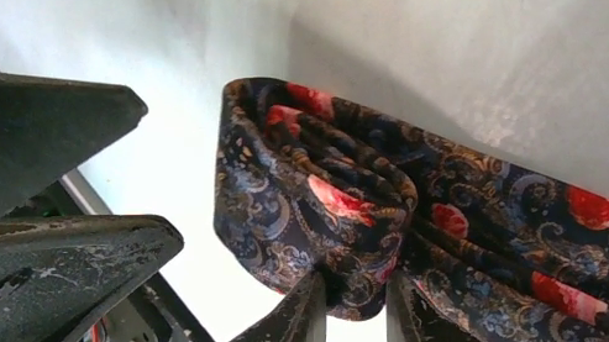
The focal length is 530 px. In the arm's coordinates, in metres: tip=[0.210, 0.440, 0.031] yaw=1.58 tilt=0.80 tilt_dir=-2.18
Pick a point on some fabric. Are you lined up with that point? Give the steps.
Fabric: pixel (593, 290)
Going straight down, the gripper lands at: (353, 280)
Gap right in the image ≈ 0.057 m
Gap up in the image ≈ 0.009 m
Image right, in the arm's axes = (cos(yaw), sin(yaw)) = (cos(1.58), sin(1.58)) = (-0.009, 1.000)
Image up, in the arm's axes = (-sin(yaw), cos(yaw)) = (-1.000, -0.009)
Move = gap right × image right + gap up × image up = 0.057 × (-0.009, 1.000) + 0.009 × (-1.000, -0.009) = (-0.010, 0.057) m
New position = tip + move = (0.210, 0.440) + (-0.010, 0.057) = (0.200, 0.497) m
Distance to move = √((-0.010)² + 0.057²) = 0.058 m
Lined up (within 0.02 m)? 0.058 ≥ 0.02, so no
